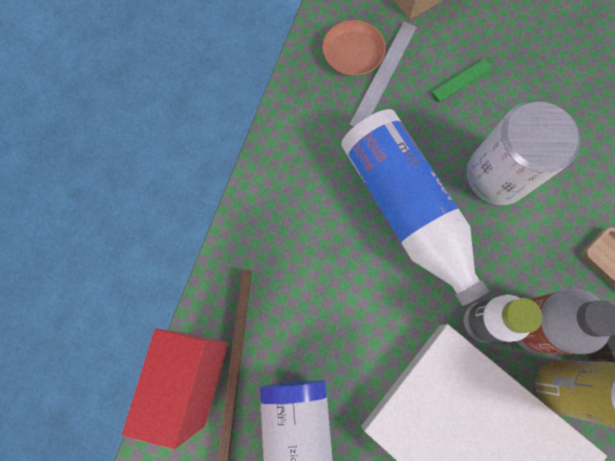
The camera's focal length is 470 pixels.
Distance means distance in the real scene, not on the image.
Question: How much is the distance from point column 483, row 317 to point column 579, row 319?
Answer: 0.080 metres

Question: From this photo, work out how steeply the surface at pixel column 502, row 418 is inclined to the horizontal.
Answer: 0 deg

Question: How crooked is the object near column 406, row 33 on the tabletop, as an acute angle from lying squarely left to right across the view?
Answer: 63 deg

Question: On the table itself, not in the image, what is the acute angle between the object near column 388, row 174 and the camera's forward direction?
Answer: 29 deg

